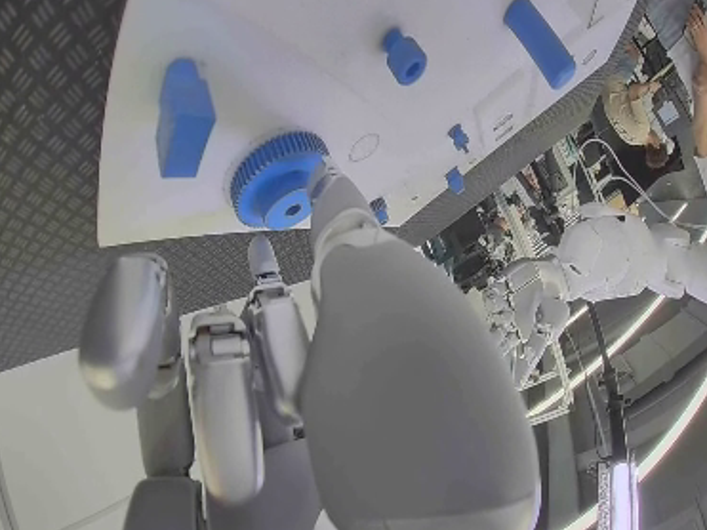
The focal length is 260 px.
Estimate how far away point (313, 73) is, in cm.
9.4
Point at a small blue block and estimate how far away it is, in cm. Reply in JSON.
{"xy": [187, 113], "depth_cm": 5.6}
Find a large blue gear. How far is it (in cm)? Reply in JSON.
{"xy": [269, 187], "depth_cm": 12.7}
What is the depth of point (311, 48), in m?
0.083
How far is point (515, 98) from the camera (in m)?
0.182
